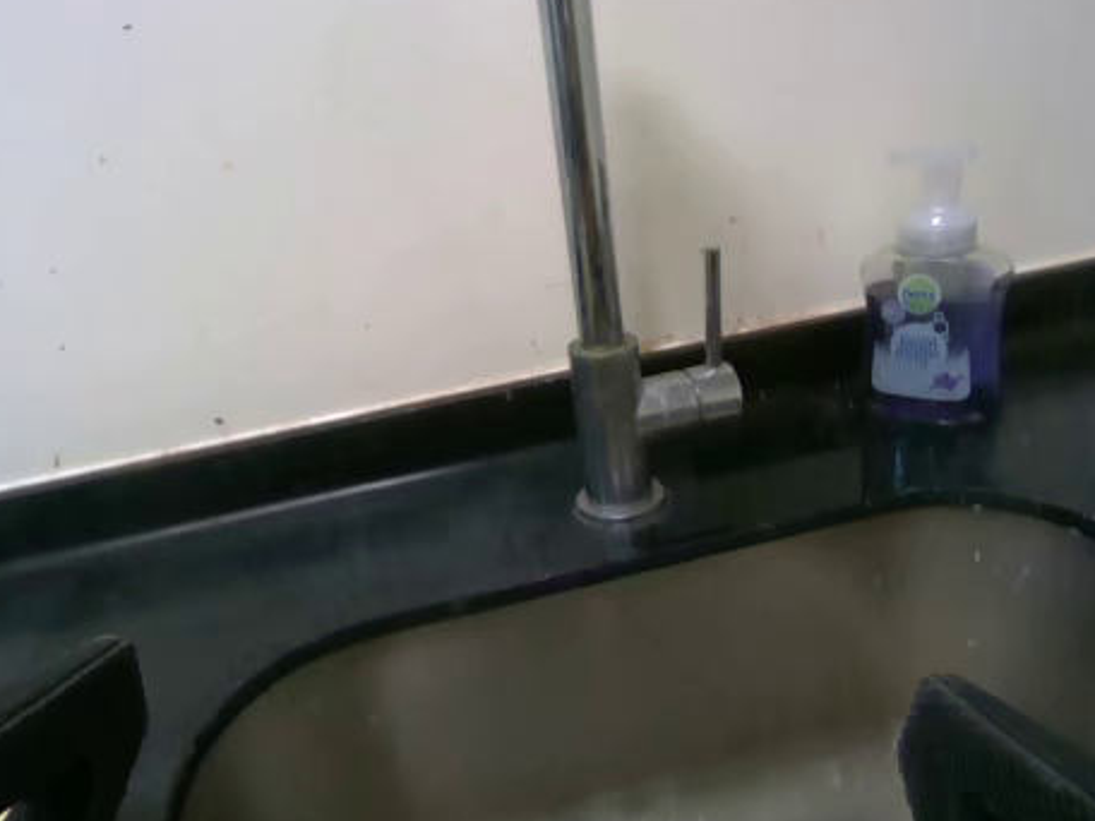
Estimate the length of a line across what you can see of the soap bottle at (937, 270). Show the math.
Physical span ≈ 17.1 cm
Edge pixels: (937, 147), (937, 423)
Apparent span = 423 - 147 = 276 px
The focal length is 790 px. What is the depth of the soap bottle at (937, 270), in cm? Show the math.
Depth = focal length · physical span / apparent span = 790 · 17.1 / 276 = 48.9 cm
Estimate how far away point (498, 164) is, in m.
0.47
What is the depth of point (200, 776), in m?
0.32
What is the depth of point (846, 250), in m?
0.55
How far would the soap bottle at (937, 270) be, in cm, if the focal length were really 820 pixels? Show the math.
Depth = focal length · physical span / apparent span = 820 · 17.1 / 276 = 50.8 cm
